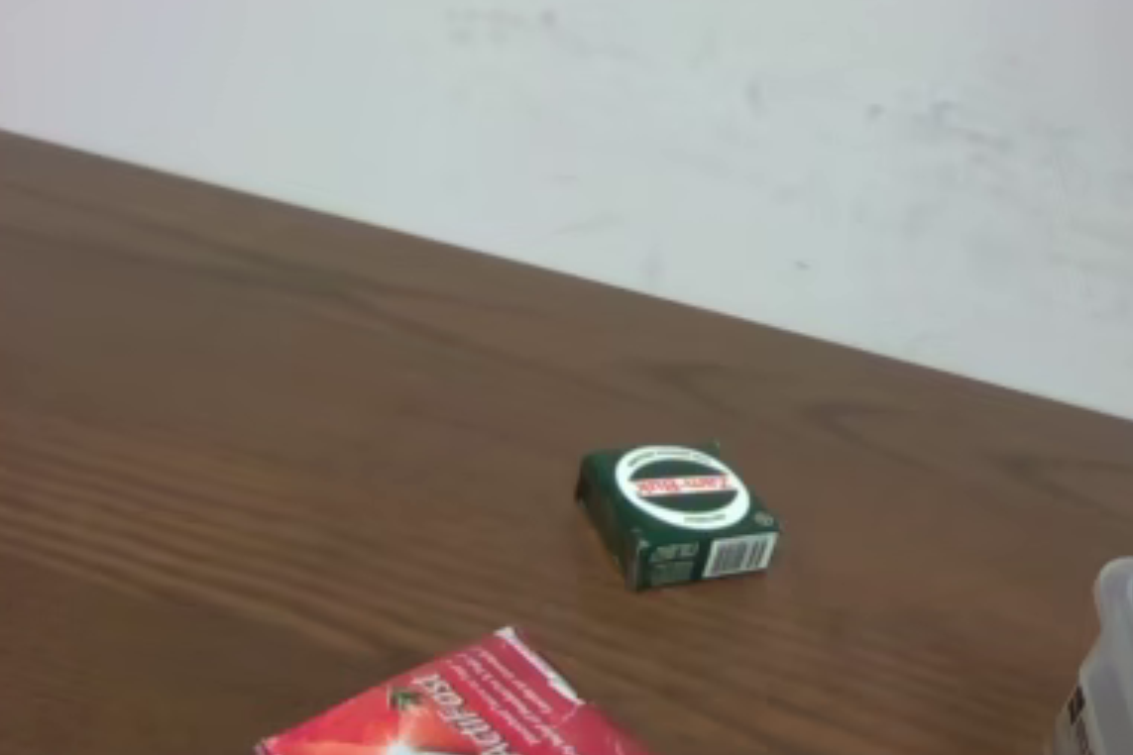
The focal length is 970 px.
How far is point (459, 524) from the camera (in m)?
0.387
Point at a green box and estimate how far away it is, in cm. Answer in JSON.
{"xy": [682, 518], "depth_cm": 37.6}
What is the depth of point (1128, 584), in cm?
26.9
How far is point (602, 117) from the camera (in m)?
0.562
